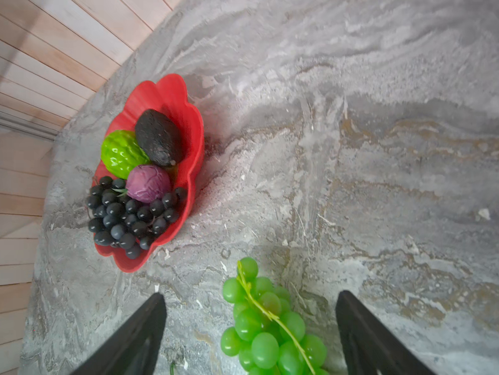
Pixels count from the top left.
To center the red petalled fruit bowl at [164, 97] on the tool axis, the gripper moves 0.12 metres left and 0.06 metres up.
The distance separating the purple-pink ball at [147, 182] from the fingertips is 0.22 metres.
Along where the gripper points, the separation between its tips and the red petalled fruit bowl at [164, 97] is 0.27 metres.
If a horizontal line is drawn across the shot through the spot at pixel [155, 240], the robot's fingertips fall below it.
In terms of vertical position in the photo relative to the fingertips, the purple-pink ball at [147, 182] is further up.
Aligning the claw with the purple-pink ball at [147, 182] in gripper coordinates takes 0.13 metres left and 0.03 metres down.
